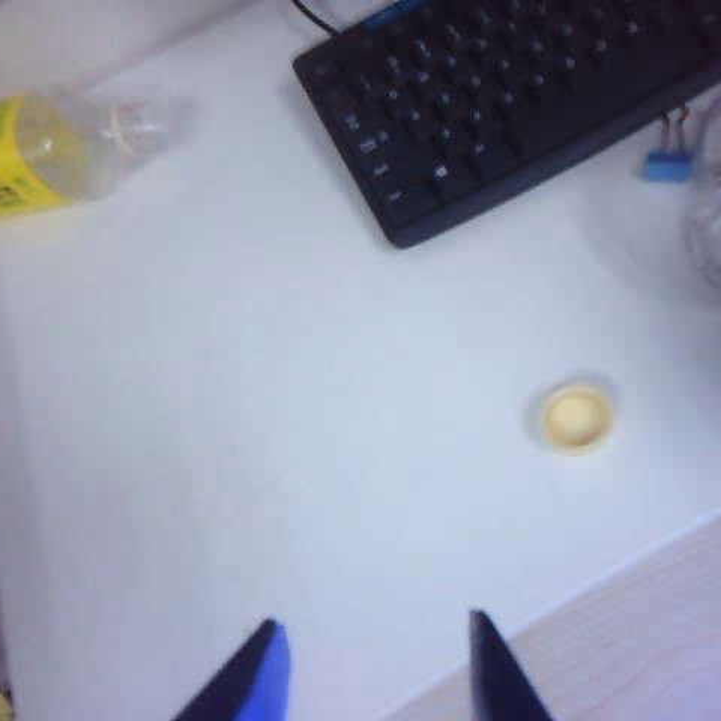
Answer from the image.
- Can you tell me the distance from the gripper's fingers to the keyboard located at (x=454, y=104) (centimetres)?
- ~33.6 cm
